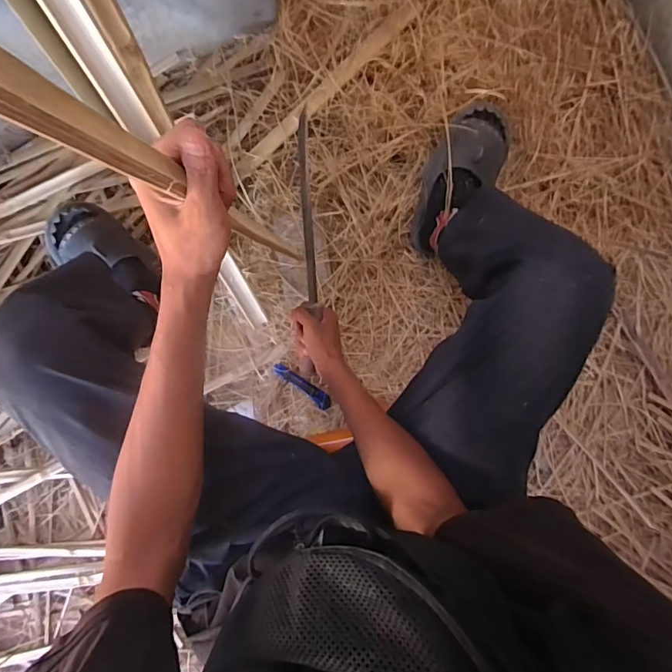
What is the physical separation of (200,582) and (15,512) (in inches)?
24.40

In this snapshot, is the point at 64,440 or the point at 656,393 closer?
the point at 64,440

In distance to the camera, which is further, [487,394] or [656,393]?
[656,393]

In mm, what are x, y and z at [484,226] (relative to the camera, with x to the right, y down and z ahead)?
(210, -156, 621)

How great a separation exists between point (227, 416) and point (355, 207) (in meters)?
0.542

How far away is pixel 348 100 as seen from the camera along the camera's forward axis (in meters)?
0.875

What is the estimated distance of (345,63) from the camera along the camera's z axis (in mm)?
862

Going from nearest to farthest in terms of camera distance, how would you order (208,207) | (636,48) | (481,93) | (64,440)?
(208,207) < (64,440) < (481,93) < (636,48)

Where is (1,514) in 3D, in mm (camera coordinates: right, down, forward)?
(-669, 357, 894)

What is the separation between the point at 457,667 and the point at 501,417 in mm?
265

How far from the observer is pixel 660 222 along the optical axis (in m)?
0.961

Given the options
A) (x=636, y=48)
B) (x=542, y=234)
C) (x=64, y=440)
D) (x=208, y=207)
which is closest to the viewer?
(x=208, y=207)

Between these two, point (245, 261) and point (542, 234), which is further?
point (245, 261)

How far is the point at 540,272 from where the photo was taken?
41.9cm

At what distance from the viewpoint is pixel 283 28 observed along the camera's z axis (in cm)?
86.5

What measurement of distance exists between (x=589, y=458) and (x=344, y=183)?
778 millimetres

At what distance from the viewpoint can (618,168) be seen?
35.63 inches

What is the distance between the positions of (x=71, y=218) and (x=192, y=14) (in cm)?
42.8

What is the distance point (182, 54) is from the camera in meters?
0.856

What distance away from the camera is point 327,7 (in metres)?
0.904

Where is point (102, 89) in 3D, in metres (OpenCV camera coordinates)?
(-0.278, -0.294, 0.524)

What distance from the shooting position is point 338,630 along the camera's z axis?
0.917ft

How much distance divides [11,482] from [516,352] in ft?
3.185
